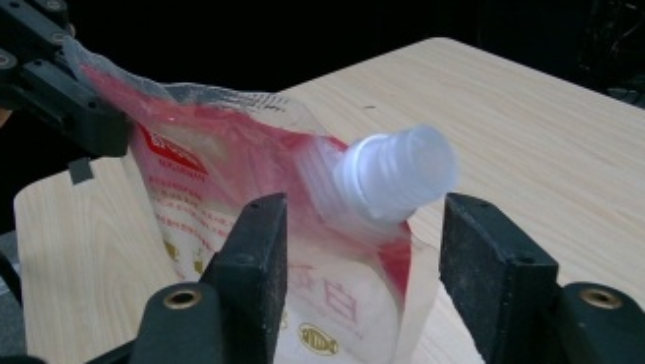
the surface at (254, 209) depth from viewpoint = 9.3 cm
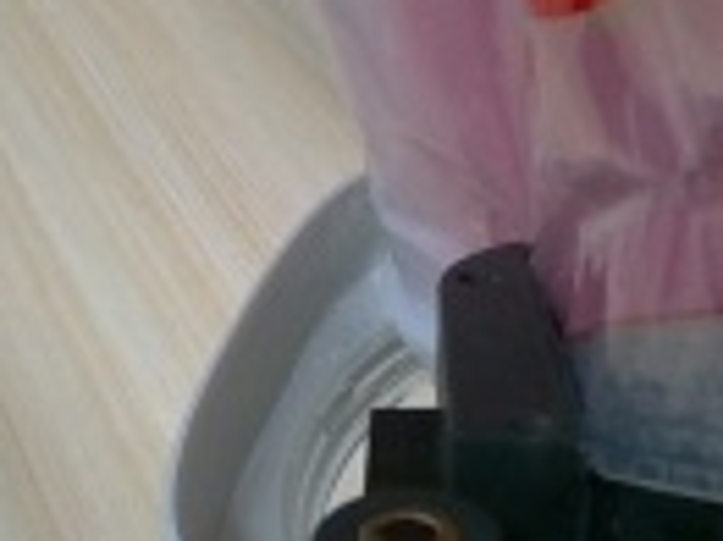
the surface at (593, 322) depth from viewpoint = 9.5 cm
